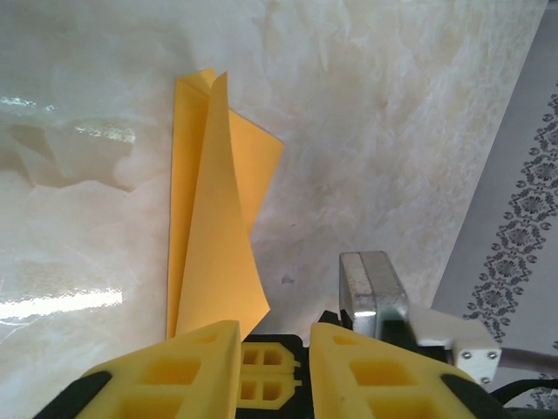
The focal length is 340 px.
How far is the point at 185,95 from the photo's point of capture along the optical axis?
5.84 inches

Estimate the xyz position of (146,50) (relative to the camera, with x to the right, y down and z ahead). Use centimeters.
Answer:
(-4.9, -6.3, 13.1)

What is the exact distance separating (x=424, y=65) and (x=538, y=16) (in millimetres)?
373

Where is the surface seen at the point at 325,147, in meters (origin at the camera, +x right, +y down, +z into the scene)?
(0.035, -0.044, 0.232)

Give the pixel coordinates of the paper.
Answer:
(214,209)

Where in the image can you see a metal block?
(370,284)

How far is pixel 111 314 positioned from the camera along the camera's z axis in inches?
6.19

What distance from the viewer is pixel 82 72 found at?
11.9cm

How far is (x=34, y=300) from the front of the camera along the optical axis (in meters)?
0.13

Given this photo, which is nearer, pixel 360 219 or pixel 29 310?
pixel 29 310

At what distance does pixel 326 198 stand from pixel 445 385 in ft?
0.65

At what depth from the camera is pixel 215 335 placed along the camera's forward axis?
0.267ft

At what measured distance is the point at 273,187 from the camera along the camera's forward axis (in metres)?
0.21

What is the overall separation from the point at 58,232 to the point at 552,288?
2.366ft

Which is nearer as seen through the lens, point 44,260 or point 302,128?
point 44,260

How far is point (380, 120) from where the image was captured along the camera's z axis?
273 millimetres

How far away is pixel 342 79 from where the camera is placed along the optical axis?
0.729 ft

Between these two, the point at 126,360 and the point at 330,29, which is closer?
the point at 126,360

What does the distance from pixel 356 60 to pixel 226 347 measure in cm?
20.9
